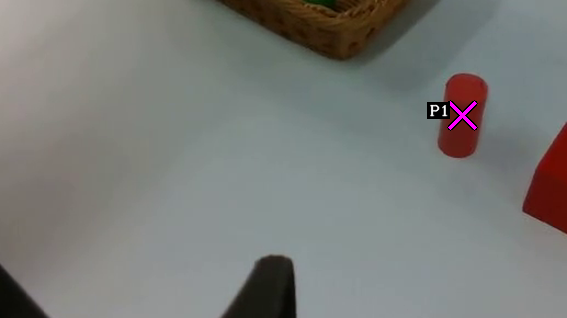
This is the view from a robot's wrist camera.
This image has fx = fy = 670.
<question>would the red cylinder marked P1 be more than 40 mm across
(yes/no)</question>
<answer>No</answer>
